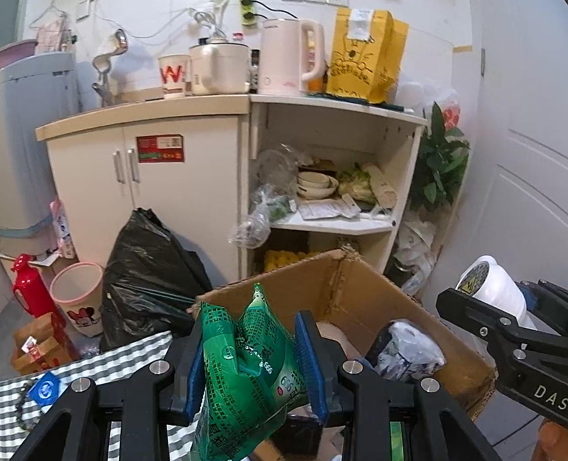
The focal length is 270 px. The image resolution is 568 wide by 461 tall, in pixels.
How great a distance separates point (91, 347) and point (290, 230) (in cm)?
95.8

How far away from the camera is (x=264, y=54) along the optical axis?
0.634m

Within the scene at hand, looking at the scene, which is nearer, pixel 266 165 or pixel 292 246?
pixel 266 165

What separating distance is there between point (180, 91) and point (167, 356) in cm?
72.6

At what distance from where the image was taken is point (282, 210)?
775 millimetres

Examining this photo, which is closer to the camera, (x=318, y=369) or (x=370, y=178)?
(x=318, y=369)

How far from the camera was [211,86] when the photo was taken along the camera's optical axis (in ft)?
1.933

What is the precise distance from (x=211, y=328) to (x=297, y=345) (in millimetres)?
37

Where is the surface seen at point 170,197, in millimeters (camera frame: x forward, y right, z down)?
(717, -324, -98)

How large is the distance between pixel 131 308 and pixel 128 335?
0.291 feet

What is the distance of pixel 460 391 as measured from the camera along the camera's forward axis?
0.748 feet

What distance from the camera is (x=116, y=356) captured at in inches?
10.88

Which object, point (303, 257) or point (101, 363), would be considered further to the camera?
point (303, 257)

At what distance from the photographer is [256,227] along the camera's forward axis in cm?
69.2

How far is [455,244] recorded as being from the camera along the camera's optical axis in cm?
92.2

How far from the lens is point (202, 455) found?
70mm

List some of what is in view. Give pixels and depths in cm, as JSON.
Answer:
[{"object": "crumpled green packet", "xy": [247, 369], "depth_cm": 7.8}, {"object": "cardboard box", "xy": [373, 299], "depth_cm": 34.3}, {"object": "blue sachet", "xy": [44, 388], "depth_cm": 18.2}]

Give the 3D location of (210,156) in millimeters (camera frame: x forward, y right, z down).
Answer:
(658, -186, -195)
